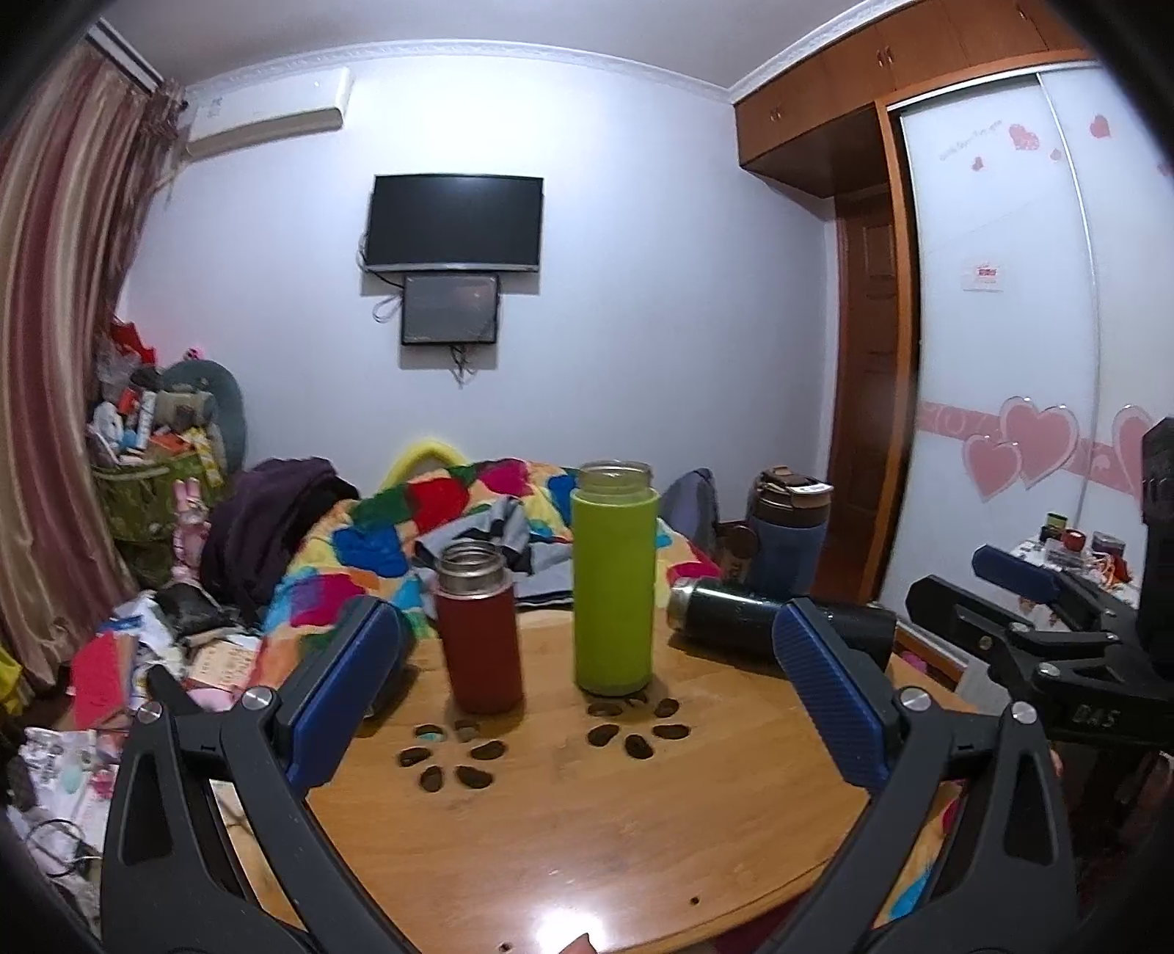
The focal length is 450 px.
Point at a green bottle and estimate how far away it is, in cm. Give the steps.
Position in the image: (613, 501)
Edges: (574, 578), (654, 578)
Size in pixels = 654 − 574 = 80 px
True size ≈ 5.8 cm
Distance = focal length × true size / size in pixels = 450 × 5.8 / 80 = 32.6 cm
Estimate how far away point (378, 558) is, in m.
0.788
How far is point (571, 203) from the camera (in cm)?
176.6
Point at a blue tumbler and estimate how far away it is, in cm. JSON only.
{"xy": [789, 508], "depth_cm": 36.8}
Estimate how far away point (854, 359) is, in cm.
217.8
